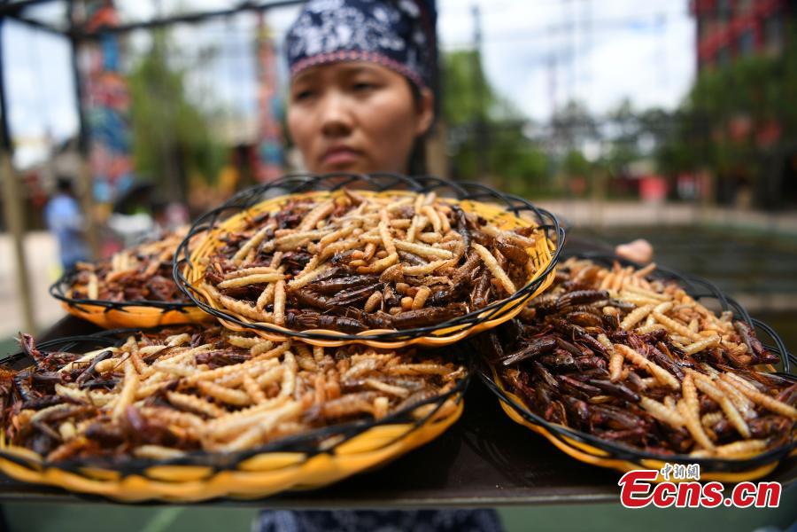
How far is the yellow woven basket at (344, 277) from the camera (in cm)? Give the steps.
Endpoints: (175, 267), (554, 267)
Actual span ≈ 20.2 cm
Apparent span = 554 − 175 = 379 px
Focal length ≈ 540 px
Depth = focal length × actual span ÷ apparent span = 540 × 20.2 ÷ 379 = 28.8 cm
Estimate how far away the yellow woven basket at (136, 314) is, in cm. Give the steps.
Endpoints: (69, 314), (211, 316)
Actual span ≈ 9.5 cm
Apparent span = √((211 − 69)² + (316 − 314)²) = 142 px
Depth = focal length × actual span ÷ apparent span = 540 × 9.5 ÷ 142 = 36.1 cm
